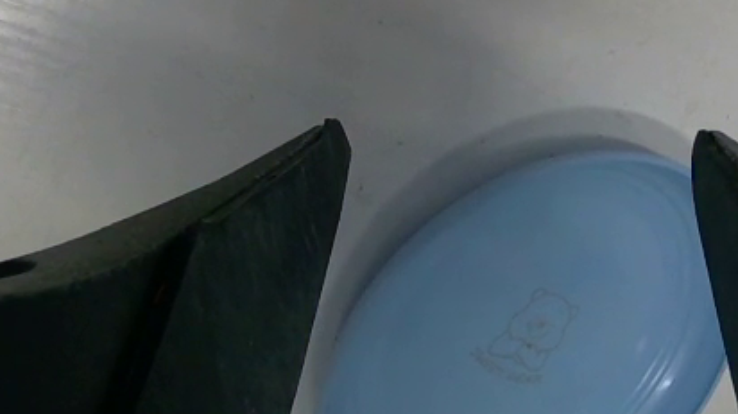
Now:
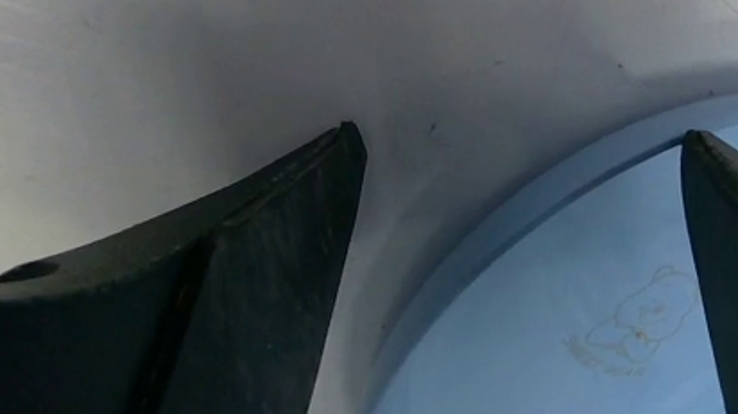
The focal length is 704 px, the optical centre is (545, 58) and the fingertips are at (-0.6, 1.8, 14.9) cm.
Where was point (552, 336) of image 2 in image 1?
[460, 346]
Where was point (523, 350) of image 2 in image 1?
[440, 358]
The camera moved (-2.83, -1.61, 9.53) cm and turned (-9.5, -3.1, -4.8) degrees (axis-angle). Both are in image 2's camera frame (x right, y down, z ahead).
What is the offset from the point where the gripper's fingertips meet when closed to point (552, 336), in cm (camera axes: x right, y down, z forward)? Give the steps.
Same point in image 1: (460, 346)
Lens distortion: small
Without the rotation = (460, 346) rotated by (9.5, 3.1, 4.8) degrees = (484, 210)
Disparity in y = 210 - 336 = -126 px
Pixels from centre = 210 - 58 = 152 px
Depth = (focal length * move down - pixels from centre * move ahead) / disparity = (704 * (-1.61) - 152 * 9.53) / (-126) = (-1133.44 - 1448.56) / (-126) = -2582 / (-126) = 20.5 cm
Right of the camera = (x - centre x) * depth / focal length = (552 - 545) * 20.5 / 704 = 0.2 cm
Down from the camera = (y - centre y) * depth / focal length = (336 - 58) * 20.5 / 704 = 8.1 cm
Offset = (right, down, depth) - fingertips = (0.2, 8.1, 20.5) - (-0.6, 1.8, 14.9) = (0.8, 6.3, 5.6) cm
Between the fingers? no
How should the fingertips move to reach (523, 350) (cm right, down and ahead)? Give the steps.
Same point in image 1: (440, 358)
Lens distortion: small
Without the rotation = (440, 358) rotated by (9.5, 3.1, 4.8) degrees = (465, 219)
Disparity in y = 219 - 350 = -131 px
Pixels from centre = 219 - 58 = 161 px
Depth = (focal length * move down - pixels from centre * move ahead) / disparity = (704 * (-1.61) - 161 * 9.53) / (-131) = (-1133.44 - 1534.33) / (-131) = -2667.77 / (-131) = 20.4 cm
Right of the camera = (x - centre x) * depth / focal length = (523 - 545) * 20.4 / 704 = -0.6 cm
Down from the camera = (y - centre y) * depth / focal length = (350 - 58) * 20.4 / 704 = 8.5 cm
Offset = (right, down, depth) - fingertips = (-0.6, 8.5, 20.4) - (-0.6, 1.8, 14.9) = (0.0, 6.7, 5.5) cm
Between the fingers? no
